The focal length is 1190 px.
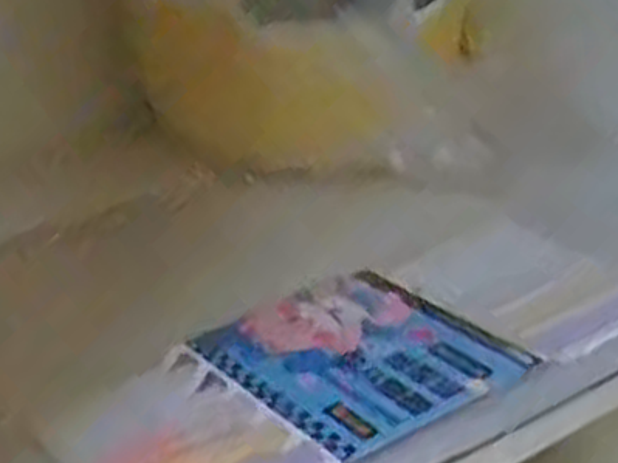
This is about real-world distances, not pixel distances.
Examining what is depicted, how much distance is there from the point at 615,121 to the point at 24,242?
1.062ft

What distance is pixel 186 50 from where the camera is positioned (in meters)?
0.581

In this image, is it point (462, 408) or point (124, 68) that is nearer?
point (462, 408)

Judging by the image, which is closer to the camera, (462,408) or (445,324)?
(462,408)

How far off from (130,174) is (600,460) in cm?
31.3

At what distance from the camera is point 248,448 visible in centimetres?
39.6

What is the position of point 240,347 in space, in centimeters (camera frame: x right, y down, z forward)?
(-2.6, 4.4, 45.2)

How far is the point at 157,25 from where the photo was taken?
23.07 inches

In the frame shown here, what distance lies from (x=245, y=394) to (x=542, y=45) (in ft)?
0.801

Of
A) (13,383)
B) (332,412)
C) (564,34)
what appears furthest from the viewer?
(13,383)

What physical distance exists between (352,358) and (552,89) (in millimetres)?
215

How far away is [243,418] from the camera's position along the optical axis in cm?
41.0

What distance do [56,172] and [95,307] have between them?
8.0cm

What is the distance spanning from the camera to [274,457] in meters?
0.391

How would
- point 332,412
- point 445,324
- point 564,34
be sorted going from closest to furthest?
point 332,412 → point 445,324 → point 564,34

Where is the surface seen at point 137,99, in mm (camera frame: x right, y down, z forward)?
(-89, -68, 610)

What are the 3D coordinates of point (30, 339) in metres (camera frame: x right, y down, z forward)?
(-0.160, 0.062, 0.673)

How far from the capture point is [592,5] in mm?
520

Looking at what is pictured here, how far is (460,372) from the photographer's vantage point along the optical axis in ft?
1.393

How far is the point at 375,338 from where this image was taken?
0.451 metres

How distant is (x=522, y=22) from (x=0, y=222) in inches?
12.01

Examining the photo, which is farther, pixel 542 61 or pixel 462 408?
pixel 542 61

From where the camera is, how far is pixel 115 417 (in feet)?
1.377
